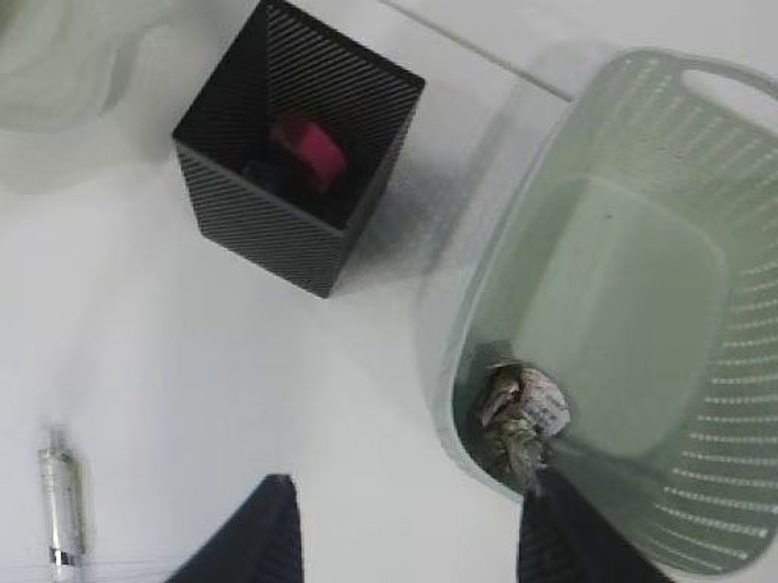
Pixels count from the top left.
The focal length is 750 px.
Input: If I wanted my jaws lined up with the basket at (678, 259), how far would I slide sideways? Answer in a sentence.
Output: The horizontal offset in the image from the tool tip to the basket at (678, 259) is 15.4 cm right.
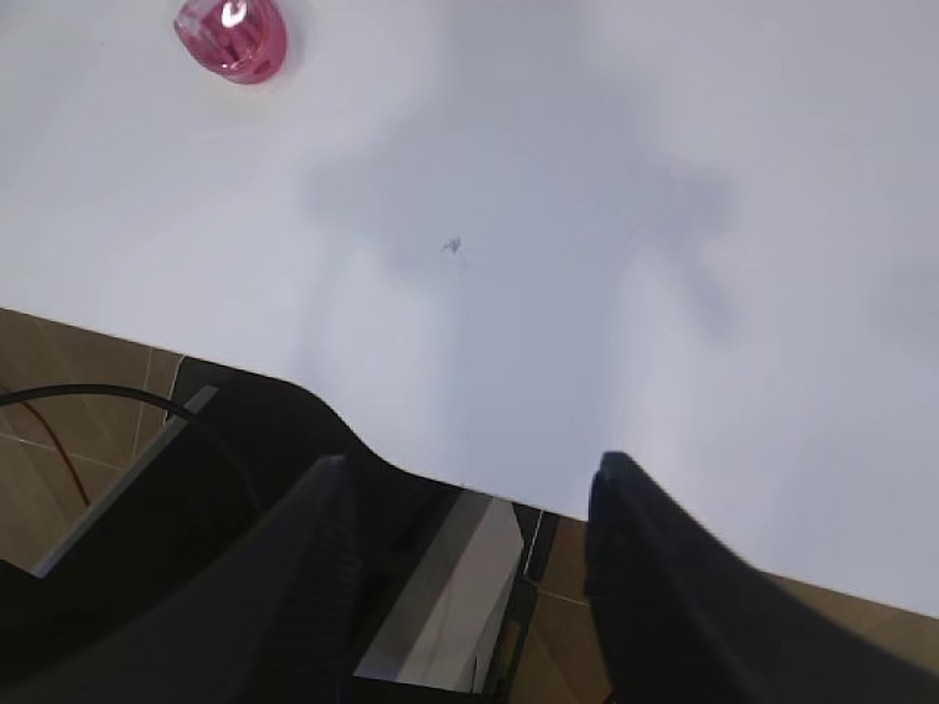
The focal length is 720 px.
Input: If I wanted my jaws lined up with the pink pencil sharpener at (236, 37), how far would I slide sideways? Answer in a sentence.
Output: The horizontal offset in the image from the tool tip to the pink pencil sharpener at (236, 37) is 8.4 cm left.
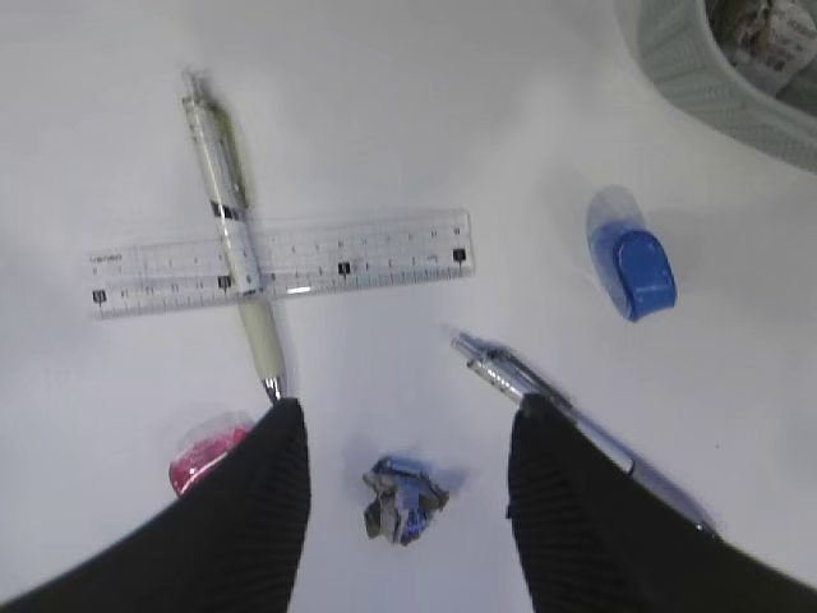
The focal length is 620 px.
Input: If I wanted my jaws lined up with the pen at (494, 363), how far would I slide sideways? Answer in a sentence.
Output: The horizontal offset in the image from the tool tip to the pen at (494, 363) is 4.1 cm right.
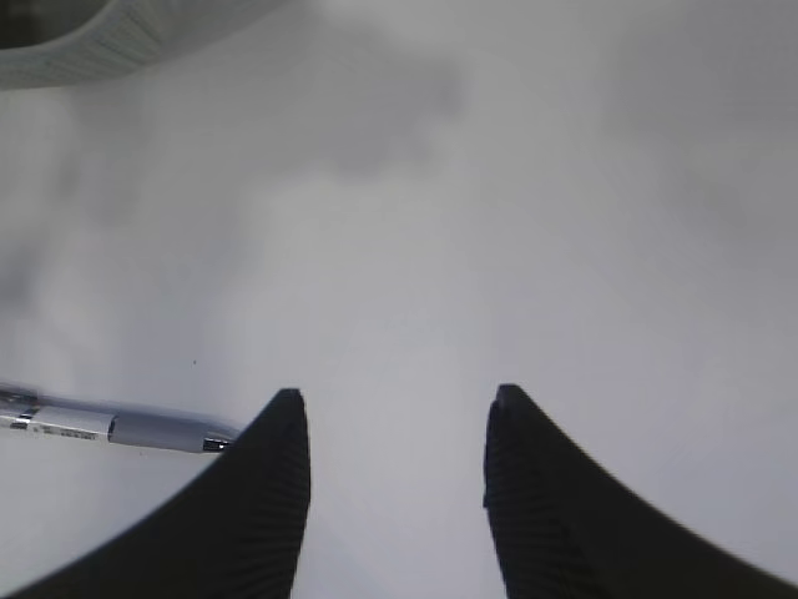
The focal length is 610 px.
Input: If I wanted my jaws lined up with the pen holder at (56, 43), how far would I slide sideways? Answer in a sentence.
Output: The horizontal offset in the image from the tool tip to the pen holder at (56, 43) is 9.2 cm left.
